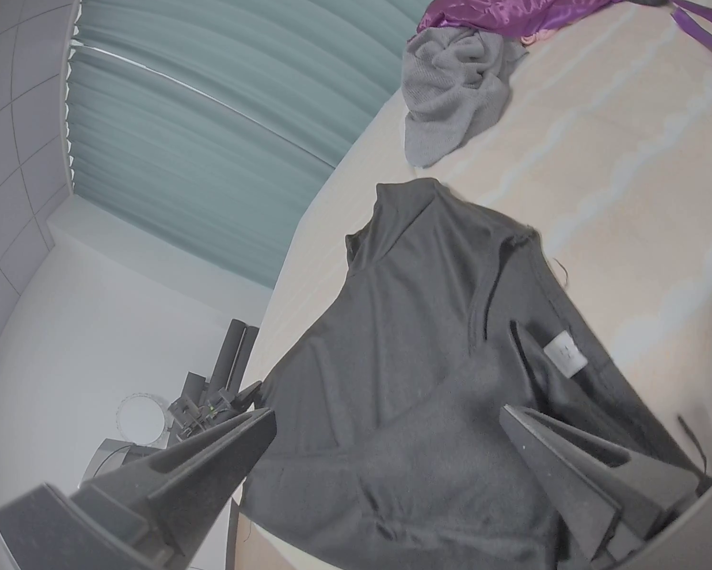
From the look of it, the point at (325, 113) is 1.354 metres from the camera.
The camera is separated from the point at (454, 397) by 0.133 metres.
The distance from the point at (325, 113) to the point at (215, 126) is 0.804 metres.
